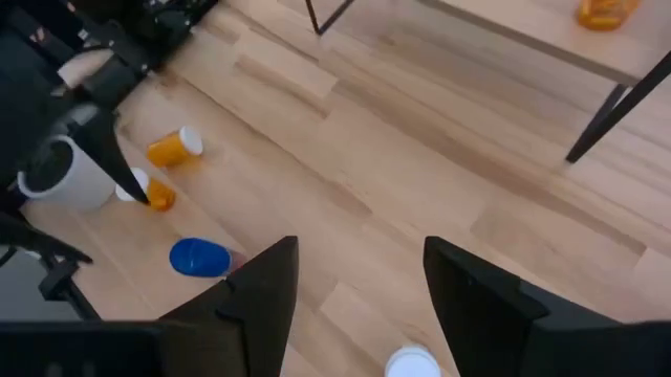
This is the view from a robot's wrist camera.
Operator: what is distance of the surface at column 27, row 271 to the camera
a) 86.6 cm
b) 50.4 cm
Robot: b
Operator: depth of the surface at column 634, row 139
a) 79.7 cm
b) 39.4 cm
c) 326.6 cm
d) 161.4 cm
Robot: b
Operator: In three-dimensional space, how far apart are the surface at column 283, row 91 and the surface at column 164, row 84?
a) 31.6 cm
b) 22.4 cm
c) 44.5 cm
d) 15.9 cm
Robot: b
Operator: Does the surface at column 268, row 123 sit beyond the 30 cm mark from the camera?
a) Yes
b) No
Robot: a
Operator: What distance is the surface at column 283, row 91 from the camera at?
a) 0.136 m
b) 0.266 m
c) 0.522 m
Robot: c
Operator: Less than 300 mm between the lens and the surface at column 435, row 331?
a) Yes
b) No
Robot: b
